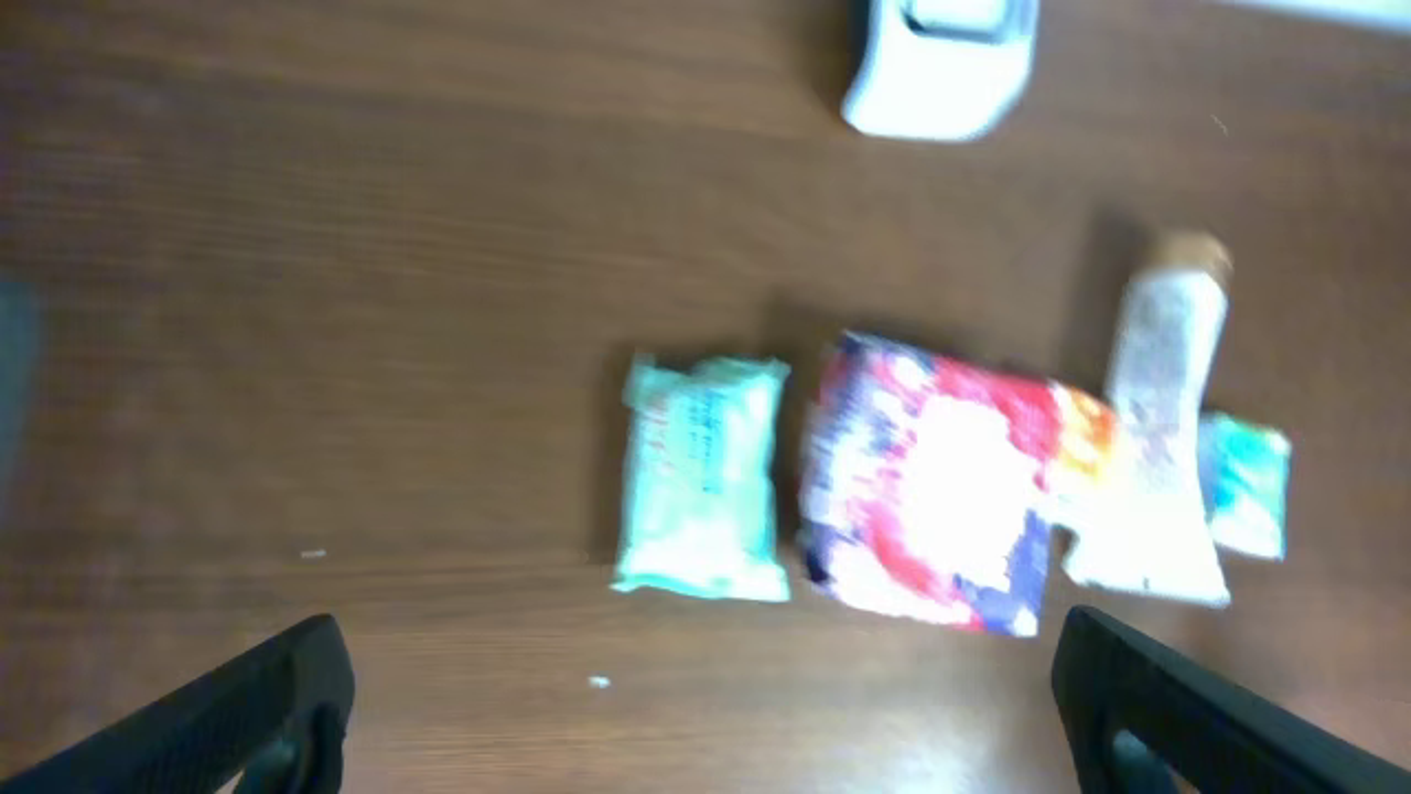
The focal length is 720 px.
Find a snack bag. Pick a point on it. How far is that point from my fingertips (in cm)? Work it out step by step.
Where the fingertips would meet: pixel (701, 652), depth ≈ 9.5 cm
Snack bag: pixel (938, 451), depth ≈ 35.2 cm
Ahead = object depth - fingertip depth = 35.2 - 9.5 = 25.7 cm
Right of the fingertips ≈ 11.4 cm
Down from the fingertips ≈ -0.8 cm
Straight-line distance = √(ahead² + right² + down²) = √(25.7² + 11.4² + (-0.8)²) = 28.1 cm
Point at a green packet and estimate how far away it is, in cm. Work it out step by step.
Position in the image: (697, 499)
Edges: (700, 597), (714, 359)
Size in pixels = √((714 - 700)² + (597 - 359)²) = 238 px
Physical size ≈ 12.1 cm
Distance from the camera = focal length · physical size / size in pixels = 720 · 12.1 / 238 = 36.6 cm
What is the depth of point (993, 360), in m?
0.436
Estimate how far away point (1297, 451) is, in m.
0.474
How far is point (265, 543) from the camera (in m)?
0.341
